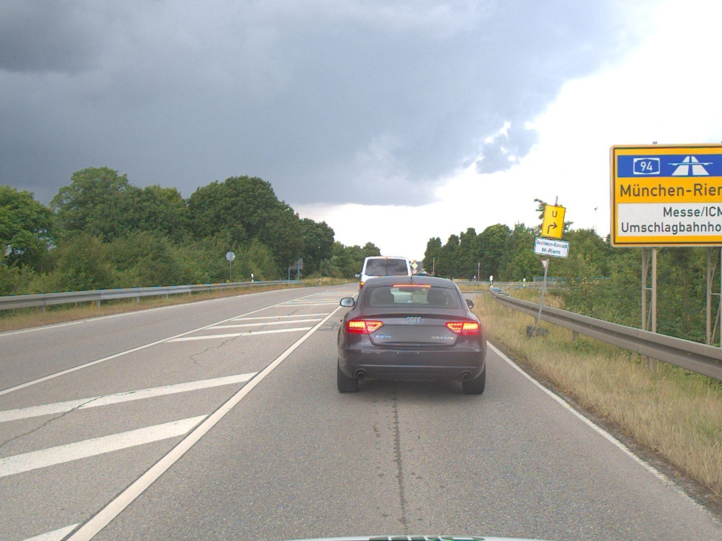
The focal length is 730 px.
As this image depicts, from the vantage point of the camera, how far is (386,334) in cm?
803

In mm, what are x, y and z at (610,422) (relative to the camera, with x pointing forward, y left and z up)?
(7129, -2466, -1430)

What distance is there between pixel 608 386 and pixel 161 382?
5.72 meters

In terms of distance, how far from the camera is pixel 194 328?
1863cm

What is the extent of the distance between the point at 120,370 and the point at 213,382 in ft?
6.31

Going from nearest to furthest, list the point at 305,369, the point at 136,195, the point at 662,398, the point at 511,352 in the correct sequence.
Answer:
the point at 662,398, the point at 305,369, the point at 511,352, the point at 136,195

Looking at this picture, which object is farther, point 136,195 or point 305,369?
point 136,195

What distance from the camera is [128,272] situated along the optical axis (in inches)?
1311

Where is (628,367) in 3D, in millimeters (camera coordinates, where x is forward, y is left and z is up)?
(9275, -3448, -1197)

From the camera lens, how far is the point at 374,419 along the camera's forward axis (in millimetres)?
7636

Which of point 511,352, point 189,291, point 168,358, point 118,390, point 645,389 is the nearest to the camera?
point 645,389

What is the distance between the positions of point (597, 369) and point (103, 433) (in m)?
6.05

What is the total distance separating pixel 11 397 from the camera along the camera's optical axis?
8.64m

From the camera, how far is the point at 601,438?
659 cm

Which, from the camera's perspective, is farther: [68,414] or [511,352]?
[511,352]

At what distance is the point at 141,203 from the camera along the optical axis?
74.8 meters

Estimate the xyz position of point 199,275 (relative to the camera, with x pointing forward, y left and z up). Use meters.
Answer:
(41.79, 9.18, -0.25)

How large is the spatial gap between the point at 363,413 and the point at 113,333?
35.6 feet

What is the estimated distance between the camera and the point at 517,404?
8242 mm

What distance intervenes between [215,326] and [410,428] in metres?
13.1

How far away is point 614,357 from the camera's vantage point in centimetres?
1147

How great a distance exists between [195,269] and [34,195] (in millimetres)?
35321

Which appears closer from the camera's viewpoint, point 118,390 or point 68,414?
point 68,414
